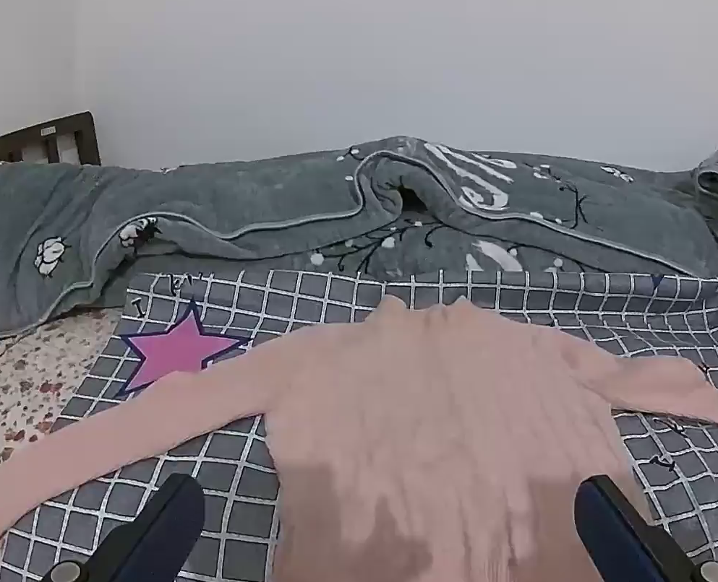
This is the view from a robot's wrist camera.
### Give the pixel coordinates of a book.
I can't spot any book.

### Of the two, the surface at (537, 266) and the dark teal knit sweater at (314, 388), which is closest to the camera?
There isn't a dark teal knit sweater in this view.

### Can you tell if the rumpled grey blanket at (325, 211) is closer to the camera than the surface at (155, 376)?
No

### Where in the image do you see the grey checked cloth, and how far from the camera (in cm)?
(224, 544), 30.5 centimeters

